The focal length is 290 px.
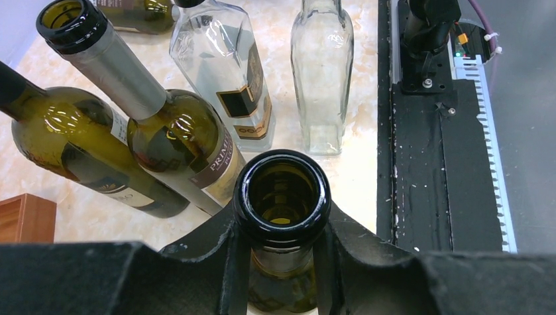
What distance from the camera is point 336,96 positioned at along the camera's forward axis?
285 millimetres

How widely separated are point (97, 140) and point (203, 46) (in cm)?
11.9

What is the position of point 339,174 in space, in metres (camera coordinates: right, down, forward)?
(0.083, 0.022, 0.385)

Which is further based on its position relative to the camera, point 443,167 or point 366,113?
point 366,113

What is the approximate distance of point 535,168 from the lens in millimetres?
342

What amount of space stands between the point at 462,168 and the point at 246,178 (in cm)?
36.1

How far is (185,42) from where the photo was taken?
0.820 ft

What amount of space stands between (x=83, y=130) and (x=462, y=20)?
0.554 meters

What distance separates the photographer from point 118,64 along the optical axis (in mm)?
150

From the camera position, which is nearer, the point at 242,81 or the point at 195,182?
the point at 195,182

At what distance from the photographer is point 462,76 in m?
0.414

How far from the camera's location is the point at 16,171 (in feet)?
1.539

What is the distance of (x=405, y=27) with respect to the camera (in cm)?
42.0

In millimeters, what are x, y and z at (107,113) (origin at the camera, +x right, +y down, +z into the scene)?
(-149, -39, 250)

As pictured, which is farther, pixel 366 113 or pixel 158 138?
pixel 366 113

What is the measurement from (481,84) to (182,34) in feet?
1.334

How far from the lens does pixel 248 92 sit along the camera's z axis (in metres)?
0.295

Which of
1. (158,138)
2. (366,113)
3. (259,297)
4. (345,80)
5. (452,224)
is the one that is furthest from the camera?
(366,113)

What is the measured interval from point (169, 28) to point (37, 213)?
1.242ft

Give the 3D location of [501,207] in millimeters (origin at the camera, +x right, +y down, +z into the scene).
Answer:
(265, 60, 331)

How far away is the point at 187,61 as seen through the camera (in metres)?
0.255

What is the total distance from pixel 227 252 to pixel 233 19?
0.237m

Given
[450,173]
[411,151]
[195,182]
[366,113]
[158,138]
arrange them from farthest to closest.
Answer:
[366,113] → [411,151] → [450,173] → [195,182] → [158,138]
